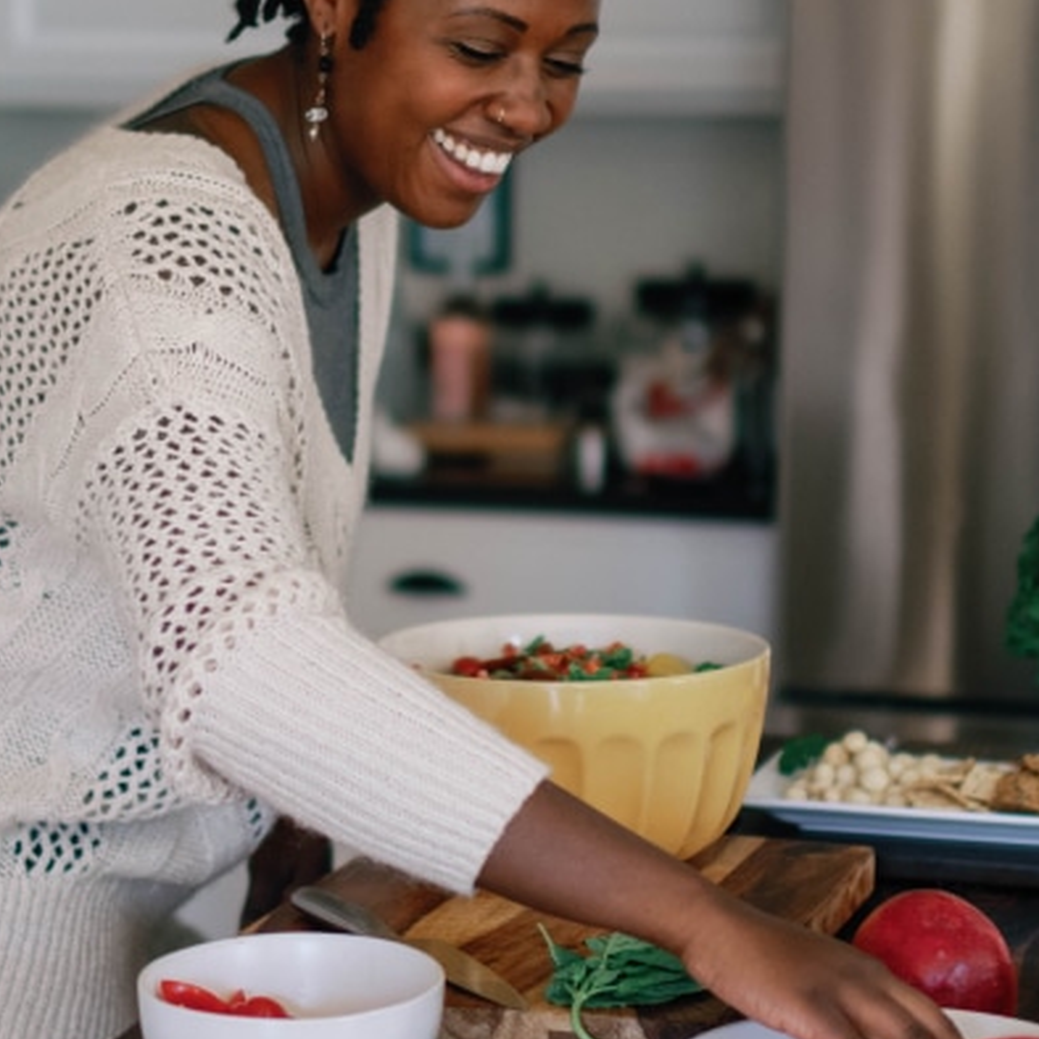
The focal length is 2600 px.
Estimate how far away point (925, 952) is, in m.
1.373
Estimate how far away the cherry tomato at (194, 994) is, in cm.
129.6
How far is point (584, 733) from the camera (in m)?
1.592
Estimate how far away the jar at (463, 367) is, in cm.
396.1
